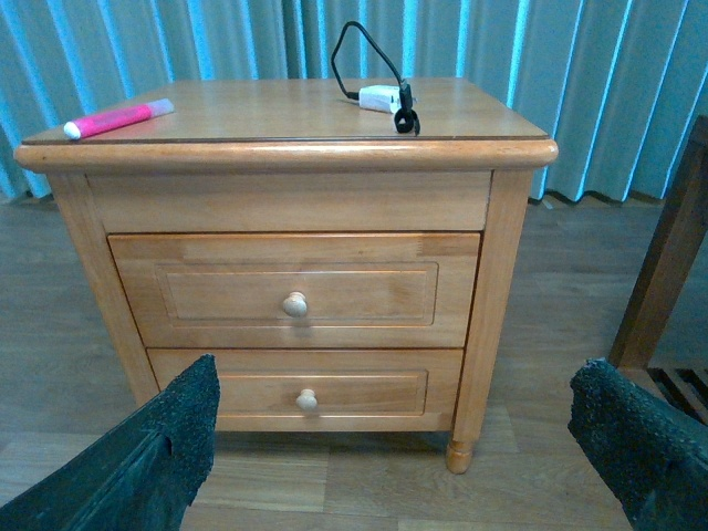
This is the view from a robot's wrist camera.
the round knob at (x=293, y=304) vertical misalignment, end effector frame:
18cm down
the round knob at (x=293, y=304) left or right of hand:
left
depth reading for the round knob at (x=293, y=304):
45cm
